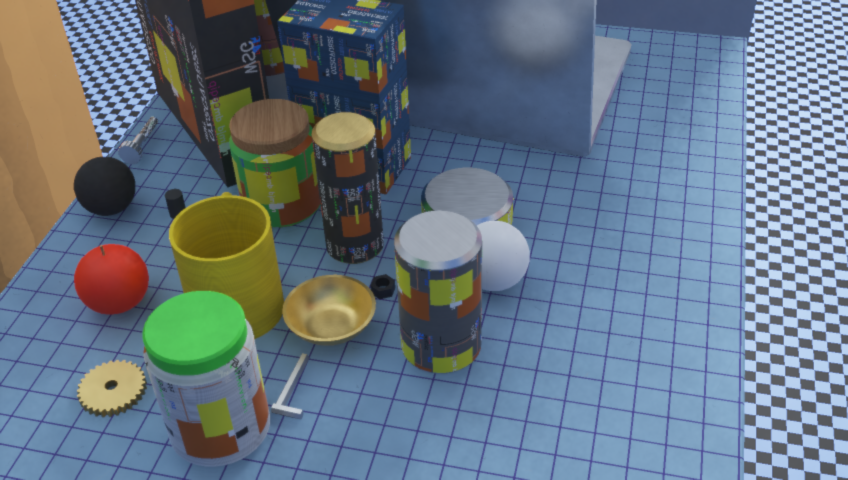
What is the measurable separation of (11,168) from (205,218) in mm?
630

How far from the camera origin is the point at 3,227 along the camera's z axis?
135.8 centimetres

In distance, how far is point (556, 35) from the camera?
0.907 metres

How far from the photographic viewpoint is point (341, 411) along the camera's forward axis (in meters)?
0.792

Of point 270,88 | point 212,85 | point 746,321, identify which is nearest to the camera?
point 212,85

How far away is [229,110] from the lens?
3.138ft

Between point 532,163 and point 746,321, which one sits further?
point 746,321

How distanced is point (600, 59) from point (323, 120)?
16.36 inches

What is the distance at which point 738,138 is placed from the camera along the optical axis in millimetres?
1042

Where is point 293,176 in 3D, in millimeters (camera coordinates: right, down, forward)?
(-118, -57, 920)

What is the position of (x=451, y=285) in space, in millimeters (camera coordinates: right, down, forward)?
(20, 34, 749)

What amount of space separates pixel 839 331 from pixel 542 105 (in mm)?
1116

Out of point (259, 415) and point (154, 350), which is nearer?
point (154, 350)

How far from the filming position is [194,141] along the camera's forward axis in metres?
1.063

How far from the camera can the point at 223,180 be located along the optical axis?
101.0 cm

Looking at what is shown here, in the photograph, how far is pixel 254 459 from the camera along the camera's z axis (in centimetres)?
76.0

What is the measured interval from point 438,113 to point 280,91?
18.2 centimetres
